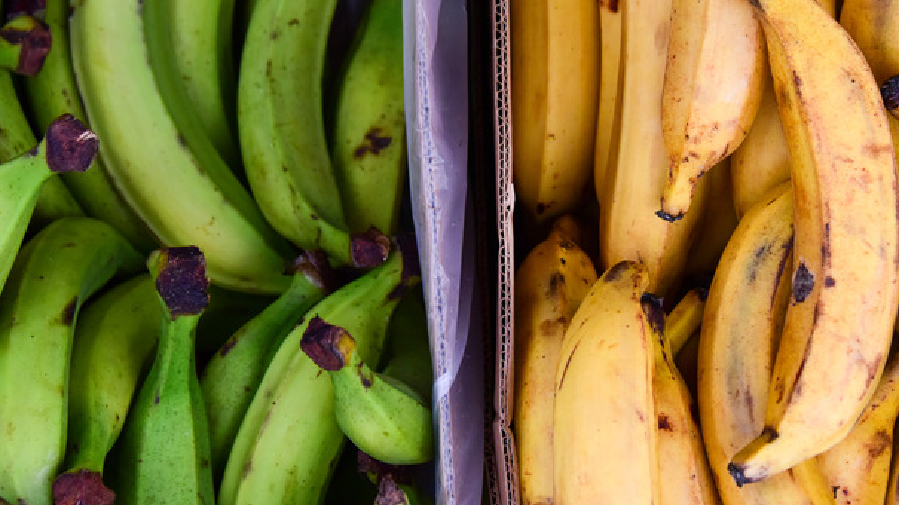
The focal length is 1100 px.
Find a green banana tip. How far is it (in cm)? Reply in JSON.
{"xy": [182, 279], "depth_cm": 54.1}
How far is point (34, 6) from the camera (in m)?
0.630
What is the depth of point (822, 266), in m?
0.477
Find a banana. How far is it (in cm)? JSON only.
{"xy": [828, 229], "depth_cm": 47.6}
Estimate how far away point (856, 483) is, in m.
0.515
